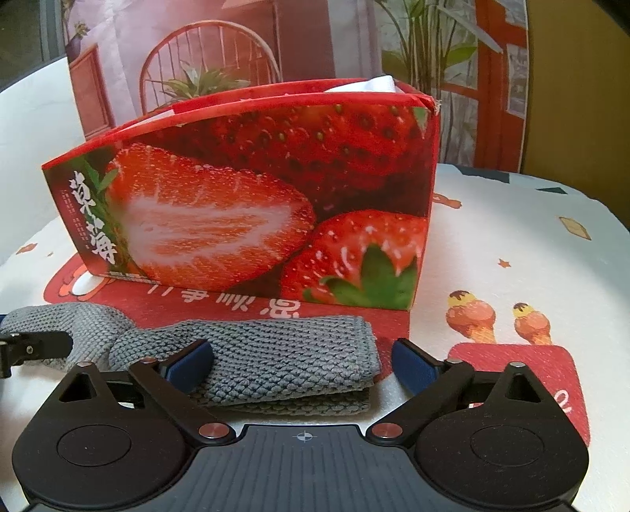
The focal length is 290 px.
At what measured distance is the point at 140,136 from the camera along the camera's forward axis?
0.139 m

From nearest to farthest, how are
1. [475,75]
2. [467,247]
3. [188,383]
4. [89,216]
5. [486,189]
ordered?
[188,383], [89,216], [467,247], [486,189], [475,75]

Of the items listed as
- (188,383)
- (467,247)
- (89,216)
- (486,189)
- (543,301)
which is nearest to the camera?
(188,383)

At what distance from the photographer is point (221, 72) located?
51.9cm

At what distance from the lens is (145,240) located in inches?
7.59

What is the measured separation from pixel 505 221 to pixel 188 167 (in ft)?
0.978

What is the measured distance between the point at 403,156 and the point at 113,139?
0.556 ft

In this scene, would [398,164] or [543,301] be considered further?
[543,301]

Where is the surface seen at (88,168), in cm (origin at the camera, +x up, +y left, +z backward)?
(7.7, 15.6, -16.1)

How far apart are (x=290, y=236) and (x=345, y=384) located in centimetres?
8.5

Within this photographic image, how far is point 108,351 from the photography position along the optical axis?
14.3cm

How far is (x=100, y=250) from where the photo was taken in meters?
0.217

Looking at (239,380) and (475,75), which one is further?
(475,75)

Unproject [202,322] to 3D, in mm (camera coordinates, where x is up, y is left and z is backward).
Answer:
(-26, 55, -154)

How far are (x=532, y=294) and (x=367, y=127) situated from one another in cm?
17.5

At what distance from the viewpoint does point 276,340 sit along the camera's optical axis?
0.129 metres

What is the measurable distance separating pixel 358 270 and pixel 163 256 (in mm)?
139

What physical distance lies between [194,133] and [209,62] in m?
0.570

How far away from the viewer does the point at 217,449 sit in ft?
0.165

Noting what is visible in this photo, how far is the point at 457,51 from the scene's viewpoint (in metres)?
0.362

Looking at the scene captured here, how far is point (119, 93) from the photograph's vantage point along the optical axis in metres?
0.594

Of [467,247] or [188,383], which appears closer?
[188,383]

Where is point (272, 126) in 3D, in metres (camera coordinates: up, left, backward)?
(0.068, 0.014, -0.123)
